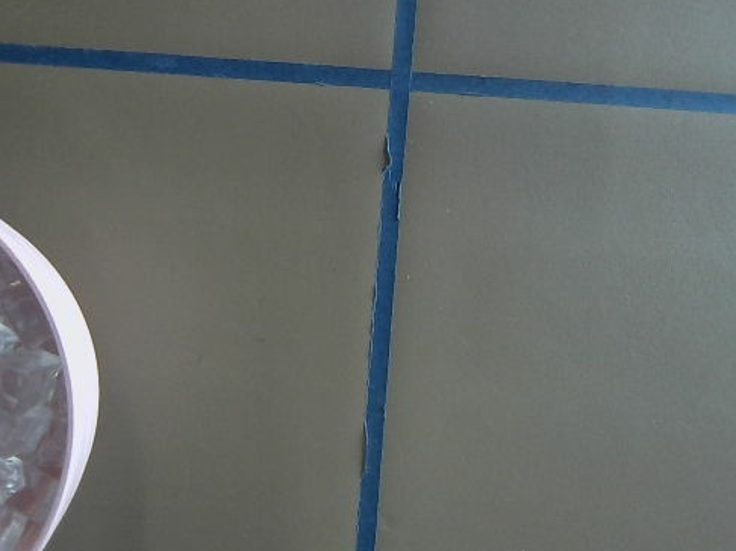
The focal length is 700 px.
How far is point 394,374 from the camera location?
36.7 cm

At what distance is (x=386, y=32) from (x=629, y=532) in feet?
0.954

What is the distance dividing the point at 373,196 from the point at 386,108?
0.151ft

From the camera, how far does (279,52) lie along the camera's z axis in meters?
0.362

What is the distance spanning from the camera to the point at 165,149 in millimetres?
366

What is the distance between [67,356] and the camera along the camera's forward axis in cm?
27.5

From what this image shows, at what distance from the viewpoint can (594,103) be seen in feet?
1.176

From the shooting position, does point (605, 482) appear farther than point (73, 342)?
Yes

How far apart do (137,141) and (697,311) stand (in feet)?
0.999

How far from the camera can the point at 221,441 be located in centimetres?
37.1

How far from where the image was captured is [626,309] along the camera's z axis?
362 millimetres

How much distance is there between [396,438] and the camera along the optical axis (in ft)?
1.208

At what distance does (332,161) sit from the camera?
36.3 centimetres

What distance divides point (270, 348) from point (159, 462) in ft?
0.274

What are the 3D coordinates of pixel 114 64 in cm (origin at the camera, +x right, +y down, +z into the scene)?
(-13.1, -10.9, 36.5)

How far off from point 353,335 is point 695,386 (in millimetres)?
181

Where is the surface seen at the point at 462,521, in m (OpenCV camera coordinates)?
(0.050, 0.130, 0.369)

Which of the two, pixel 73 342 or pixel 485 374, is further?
pixel 485 374

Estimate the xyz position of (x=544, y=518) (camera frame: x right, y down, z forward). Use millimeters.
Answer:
(93, 128, 368)

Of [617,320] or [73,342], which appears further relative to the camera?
[617,320]

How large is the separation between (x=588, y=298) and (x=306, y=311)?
147 mm
